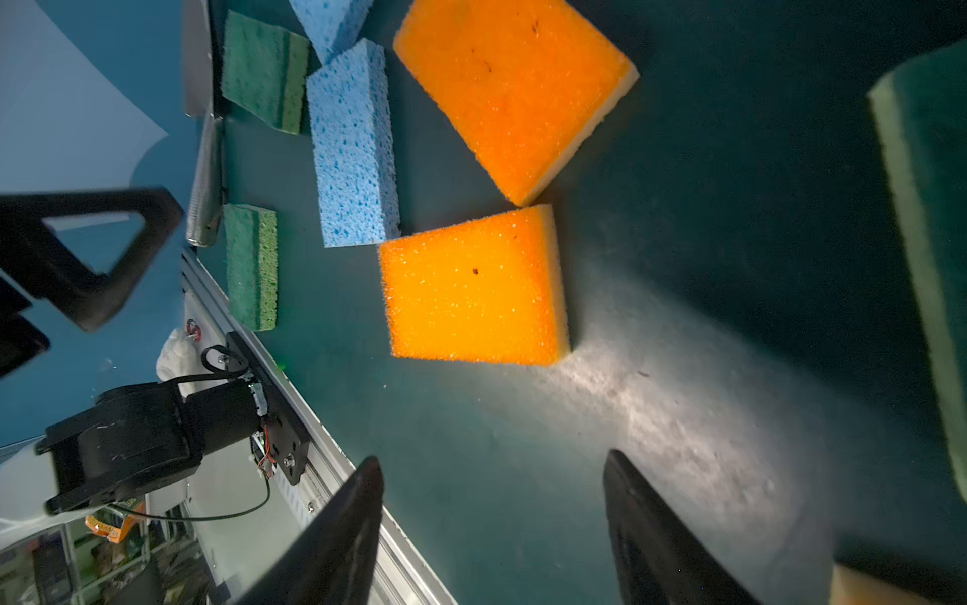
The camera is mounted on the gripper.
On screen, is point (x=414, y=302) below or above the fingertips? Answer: Above.
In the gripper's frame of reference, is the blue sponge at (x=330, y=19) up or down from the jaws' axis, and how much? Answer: Up: 13.6 centimeters.
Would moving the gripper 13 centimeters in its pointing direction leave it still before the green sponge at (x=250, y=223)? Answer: Yes.
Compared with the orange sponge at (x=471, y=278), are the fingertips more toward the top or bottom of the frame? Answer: Bottom.
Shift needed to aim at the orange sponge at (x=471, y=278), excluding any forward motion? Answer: Left: 0.8 centimeters, then up: 1.2 centimeters.
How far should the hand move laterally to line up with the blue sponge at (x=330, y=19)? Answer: Left: 10.8 centimeters.
